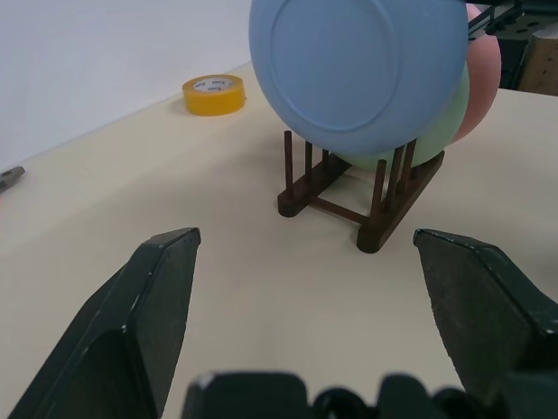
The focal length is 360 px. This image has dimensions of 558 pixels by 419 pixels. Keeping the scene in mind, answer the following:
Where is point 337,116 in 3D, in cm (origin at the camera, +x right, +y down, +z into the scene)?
(4.3, -6.9, 26.5)

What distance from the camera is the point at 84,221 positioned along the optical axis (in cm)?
36.5

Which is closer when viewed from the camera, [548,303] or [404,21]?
[548,303]

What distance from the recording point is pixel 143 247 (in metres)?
0.077

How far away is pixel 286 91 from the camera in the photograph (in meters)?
0.276

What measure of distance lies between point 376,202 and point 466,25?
136 mm

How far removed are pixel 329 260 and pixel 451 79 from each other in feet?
0.542

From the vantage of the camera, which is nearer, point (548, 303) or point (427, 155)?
point (548, 303)

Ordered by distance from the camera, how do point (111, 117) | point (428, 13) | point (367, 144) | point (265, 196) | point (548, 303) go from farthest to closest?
point (111, 117)
point (265, 196)
point (367, 144)
point (428, 13)
point (548, 303)

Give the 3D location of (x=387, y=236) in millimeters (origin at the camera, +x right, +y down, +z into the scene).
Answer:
(98, 24, 321)

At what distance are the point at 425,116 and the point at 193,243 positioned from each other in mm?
205

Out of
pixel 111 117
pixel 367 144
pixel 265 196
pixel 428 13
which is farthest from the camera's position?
pixel 111 117

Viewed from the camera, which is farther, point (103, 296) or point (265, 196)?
point (265, 196)

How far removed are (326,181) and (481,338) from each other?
321 millimetres

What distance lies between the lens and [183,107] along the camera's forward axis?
0.595 metres

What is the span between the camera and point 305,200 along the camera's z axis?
1.191ft

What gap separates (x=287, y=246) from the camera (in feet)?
1.060

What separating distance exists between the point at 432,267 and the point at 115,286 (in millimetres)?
77

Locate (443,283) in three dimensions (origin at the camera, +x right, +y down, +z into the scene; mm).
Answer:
(41, 18, 88)

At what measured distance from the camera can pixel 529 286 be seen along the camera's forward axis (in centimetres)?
6.6

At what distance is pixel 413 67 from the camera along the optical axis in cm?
22.1

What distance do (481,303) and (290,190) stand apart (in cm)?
27.9

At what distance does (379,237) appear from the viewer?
0.305 meters
